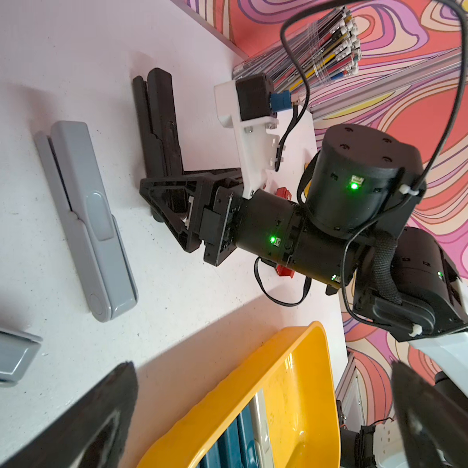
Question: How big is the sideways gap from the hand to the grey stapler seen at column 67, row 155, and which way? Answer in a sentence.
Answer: In the left-right direction, the grey stapler seen at column 67, row 155 is displaced from the claw by 0.135 meters left.

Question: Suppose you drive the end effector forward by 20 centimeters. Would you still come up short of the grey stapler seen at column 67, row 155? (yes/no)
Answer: No

